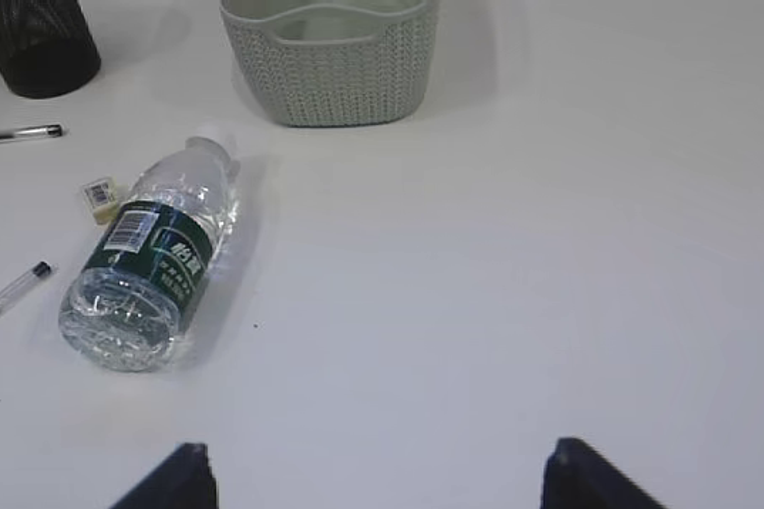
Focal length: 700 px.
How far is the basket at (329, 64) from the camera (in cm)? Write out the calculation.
Physical span ≈ 13.8 cm
Opposite edges: (236, 63), (430, 63)
Span in pixels = 430 - 236 = 194 px
Distance = focal length × physical span / span in pixels = 700 × 13.8 / 194 = 49.8 cm
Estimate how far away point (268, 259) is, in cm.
45.2
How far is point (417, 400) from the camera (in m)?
0.38
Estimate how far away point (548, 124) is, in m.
0.52
